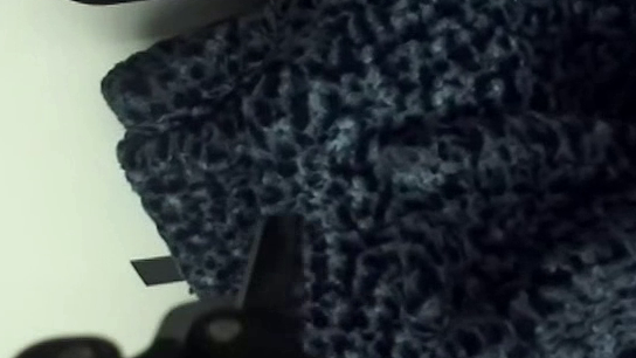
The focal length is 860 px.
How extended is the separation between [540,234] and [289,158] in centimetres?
9.9

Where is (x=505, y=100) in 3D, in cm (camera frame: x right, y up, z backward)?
(7.3, 3.1, -32.7)

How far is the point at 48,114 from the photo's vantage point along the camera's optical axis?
17.89 inches

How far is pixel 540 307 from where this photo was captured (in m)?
0.291

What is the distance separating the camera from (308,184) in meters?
0.337

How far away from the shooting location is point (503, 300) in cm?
30.0

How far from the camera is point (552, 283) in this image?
0.959 ft

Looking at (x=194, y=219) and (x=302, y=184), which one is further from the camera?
(x=194, y=219)

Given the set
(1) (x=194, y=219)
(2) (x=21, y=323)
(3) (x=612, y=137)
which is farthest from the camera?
(2) (x=21, y=323)

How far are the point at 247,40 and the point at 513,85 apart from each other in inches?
4.73

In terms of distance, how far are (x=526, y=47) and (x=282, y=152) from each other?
105 millimetres

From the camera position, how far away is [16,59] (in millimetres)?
441

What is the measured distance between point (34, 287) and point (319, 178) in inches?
9.60

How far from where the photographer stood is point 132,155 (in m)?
0.396

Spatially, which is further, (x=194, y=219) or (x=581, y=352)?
(x=194, y=219)

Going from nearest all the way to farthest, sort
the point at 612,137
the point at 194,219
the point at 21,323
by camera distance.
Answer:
the point at 612,137 → the point at 194,219 → the point at 21,323

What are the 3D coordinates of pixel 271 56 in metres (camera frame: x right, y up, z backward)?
(-0.018, 0.049, -0.338)

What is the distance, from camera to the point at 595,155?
31.5cm

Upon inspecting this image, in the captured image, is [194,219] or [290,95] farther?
[194,219]

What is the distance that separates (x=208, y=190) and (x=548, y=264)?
0.533 ft

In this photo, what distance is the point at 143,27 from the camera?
1.405 feet

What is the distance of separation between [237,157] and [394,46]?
3.79 inches

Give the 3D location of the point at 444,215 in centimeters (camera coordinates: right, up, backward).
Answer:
(4.8, -1.4, -31.9)
